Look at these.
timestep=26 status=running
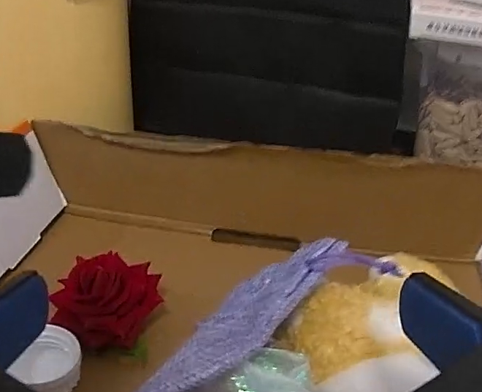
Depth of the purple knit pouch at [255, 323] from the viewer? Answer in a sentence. It's roughly 198 mm from the lens.
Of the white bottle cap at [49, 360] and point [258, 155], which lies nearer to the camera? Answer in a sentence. I'd say the white bottle cap at [49, 360].
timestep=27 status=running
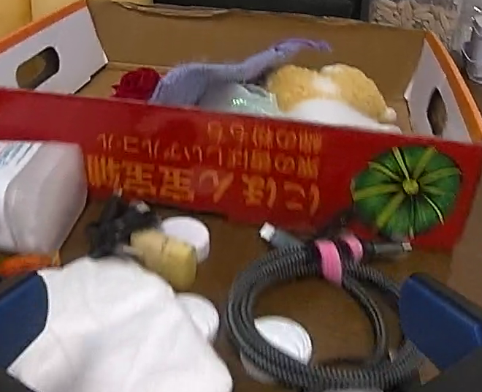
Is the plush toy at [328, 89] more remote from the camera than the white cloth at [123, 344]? yes
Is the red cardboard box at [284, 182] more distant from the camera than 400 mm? no
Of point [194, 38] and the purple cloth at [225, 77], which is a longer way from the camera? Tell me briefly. Point [194, 38], I'd say.
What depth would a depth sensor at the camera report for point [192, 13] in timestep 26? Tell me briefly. Around 469 mm.
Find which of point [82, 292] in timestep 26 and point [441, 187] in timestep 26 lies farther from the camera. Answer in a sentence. I think point [441, 187] in timestep 26.
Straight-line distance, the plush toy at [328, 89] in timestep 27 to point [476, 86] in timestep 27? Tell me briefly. ~281 mm
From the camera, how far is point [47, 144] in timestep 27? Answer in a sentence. Its depth is about 291 mm.
